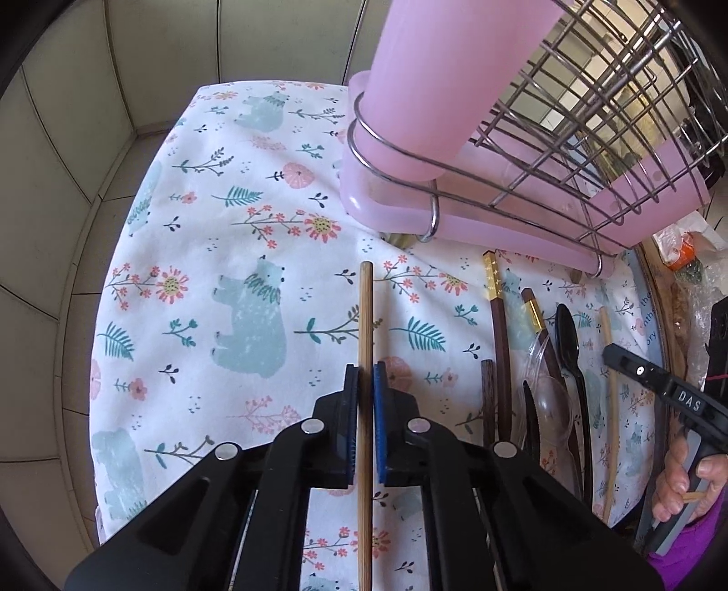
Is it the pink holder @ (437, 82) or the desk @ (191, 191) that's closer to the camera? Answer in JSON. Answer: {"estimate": "pink holder"}
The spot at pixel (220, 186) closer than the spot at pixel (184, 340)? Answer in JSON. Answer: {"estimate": false}
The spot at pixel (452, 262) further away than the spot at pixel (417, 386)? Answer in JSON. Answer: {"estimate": true}
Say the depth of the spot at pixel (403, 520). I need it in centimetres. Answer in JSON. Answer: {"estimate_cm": 11.4}
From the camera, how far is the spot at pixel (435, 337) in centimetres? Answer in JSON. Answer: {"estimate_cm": 15.4}
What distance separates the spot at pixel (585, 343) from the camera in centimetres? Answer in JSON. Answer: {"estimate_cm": 19.1}
